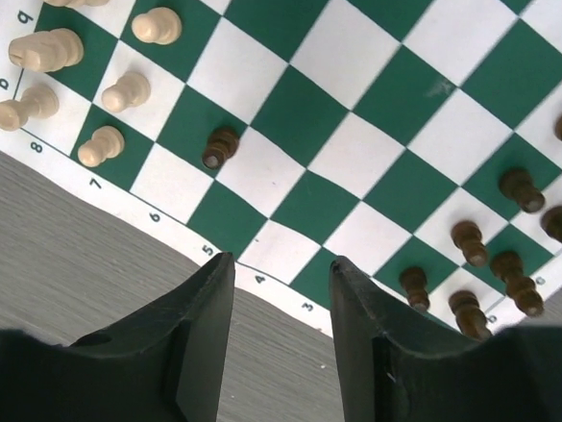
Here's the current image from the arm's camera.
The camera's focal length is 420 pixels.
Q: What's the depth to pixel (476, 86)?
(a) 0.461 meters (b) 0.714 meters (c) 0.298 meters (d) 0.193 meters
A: d
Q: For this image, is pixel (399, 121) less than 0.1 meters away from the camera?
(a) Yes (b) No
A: b
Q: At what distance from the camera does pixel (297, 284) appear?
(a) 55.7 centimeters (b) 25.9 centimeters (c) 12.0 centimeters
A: b
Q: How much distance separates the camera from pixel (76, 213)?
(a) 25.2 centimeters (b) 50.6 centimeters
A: a
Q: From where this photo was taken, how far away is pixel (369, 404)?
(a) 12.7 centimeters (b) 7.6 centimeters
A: b
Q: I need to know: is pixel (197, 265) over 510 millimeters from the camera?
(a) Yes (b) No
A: b
